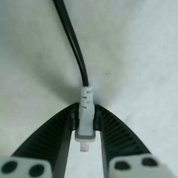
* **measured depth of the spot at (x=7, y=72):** 4.4 in
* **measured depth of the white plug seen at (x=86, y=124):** 4.6 in
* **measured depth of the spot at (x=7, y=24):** 3.7 in
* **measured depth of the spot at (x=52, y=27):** 3.6 in
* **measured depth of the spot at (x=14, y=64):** 4.2 in
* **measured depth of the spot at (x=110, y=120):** 4.3 in
